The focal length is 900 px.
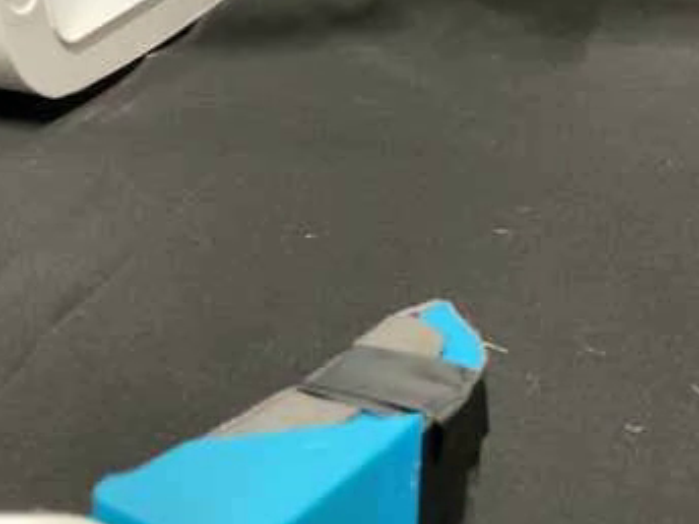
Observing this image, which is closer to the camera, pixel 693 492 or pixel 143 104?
pixel 693 492

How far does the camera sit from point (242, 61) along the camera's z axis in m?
0.431

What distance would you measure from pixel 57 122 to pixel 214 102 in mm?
68

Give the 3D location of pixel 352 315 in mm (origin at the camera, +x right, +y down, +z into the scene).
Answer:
(1, 16, 264)

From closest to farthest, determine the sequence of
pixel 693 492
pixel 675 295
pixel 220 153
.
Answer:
pixel 693 492, pixel 675 295, pixel 220 153

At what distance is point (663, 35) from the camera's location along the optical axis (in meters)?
0.424

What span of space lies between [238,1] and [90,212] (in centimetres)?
22.4

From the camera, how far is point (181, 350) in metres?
0.255

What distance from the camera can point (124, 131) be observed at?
0.377 metres

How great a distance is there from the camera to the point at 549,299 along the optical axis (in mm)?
266

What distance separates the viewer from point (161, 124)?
0.380m

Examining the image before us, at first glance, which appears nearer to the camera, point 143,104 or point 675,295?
point 675,295

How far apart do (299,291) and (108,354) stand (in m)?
0.059

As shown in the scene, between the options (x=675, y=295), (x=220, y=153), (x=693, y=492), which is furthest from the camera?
(x=220, y=153)

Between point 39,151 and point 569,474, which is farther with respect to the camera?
point 39,151

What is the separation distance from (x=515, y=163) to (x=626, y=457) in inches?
5.66

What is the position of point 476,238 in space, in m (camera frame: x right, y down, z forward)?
(0.041, -0.008, 0.294)

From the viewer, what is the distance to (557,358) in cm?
24.5

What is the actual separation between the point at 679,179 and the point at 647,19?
6.11 inches

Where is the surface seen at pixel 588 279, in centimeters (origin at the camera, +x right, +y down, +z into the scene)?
(7.0, 0.5, 27.3)

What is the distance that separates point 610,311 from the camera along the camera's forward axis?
0.260 meters

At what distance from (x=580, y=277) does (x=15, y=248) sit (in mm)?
185

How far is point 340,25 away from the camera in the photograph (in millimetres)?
463
